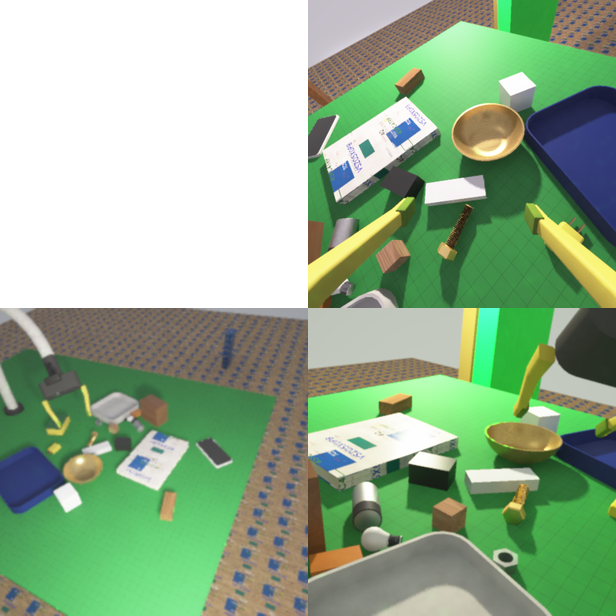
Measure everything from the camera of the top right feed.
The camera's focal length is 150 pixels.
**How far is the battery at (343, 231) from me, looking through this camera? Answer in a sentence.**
The distance from the camera to the battery at (343, 231) is 26 cm.

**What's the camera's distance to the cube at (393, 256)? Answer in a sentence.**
Looking through the camera, the cube at (393, 256) is about 23 cm away.

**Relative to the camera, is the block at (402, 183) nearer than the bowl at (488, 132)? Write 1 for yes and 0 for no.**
1

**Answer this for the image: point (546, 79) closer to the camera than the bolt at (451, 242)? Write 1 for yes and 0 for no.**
0

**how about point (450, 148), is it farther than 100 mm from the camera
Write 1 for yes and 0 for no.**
1

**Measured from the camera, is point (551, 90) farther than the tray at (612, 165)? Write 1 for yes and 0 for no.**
1

